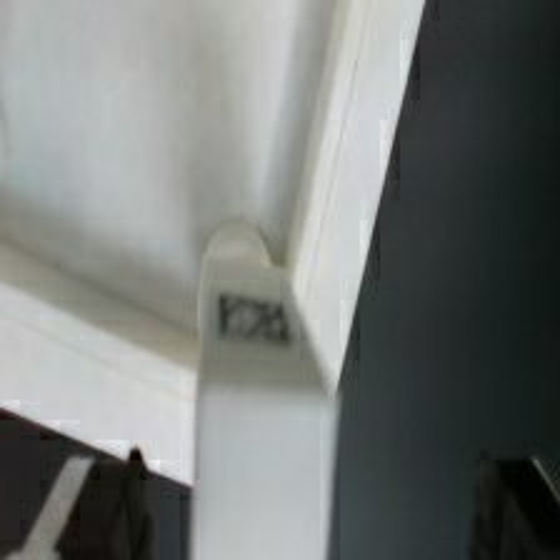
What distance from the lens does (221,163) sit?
17.3 cm

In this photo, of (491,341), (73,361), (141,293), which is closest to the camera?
(73,361)

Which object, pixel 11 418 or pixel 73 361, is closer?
pixel 73 361

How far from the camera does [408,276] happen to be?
197mm

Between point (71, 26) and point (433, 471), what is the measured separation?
8.24 inches

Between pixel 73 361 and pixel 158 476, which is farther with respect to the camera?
pixel 158 476

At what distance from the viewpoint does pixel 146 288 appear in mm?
175

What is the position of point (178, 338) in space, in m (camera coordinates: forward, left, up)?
(0.171, 0.046, -0.015)

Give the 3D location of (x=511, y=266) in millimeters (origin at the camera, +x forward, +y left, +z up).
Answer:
(205, -117, 3)

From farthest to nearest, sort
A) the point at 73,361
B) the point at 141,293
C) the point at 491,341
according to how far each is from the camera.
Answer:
the point at 491,341 → the point at 141,293 → the point at 73,361

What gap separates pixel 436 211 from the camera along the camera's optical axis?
195 millimetres

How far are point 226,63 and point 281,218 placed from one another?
0.04 metres

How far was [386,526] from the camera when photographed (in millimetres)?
214

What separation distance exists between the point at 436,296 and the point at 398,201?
0.04 m

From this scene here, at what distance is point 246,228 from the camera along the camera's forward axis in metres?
0.17

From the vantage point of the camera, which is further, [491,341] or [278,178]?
[491,341]

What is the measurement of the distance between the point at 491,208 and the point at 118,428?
7.16 inches

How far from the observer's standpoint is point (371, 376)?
201 millimetres

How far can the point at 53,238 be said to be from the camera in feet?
0.54

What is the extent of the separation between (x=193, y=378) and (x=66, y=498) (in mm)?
86

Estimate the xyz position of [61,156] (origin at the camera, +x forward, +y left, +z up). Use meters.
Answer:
(0.162, 0.091, 0.027)

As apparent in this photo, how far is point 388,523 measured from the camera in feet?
0.70
